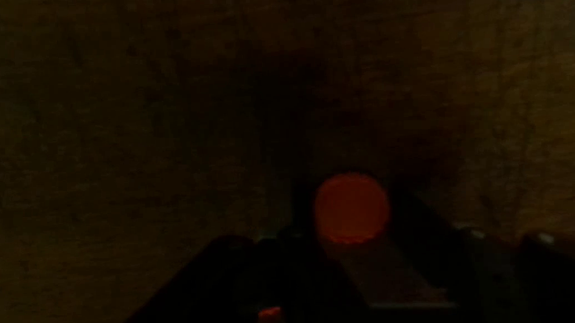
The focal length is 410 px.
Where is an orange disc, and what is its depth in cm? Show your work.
Location: (352, 208)
Edge pixels: (352, 173), (352, 242)
Apparent size = 242 - 173 = 69 px
Physical size ~ 2.8 cm
Depth = focal length * physical size / apparent size = 410 * 2.8 / 69 = 16.6 cm
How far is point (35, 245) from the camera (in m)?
0.19
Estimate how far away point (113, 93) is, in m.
0.15
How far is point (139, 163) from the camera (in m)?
0.17
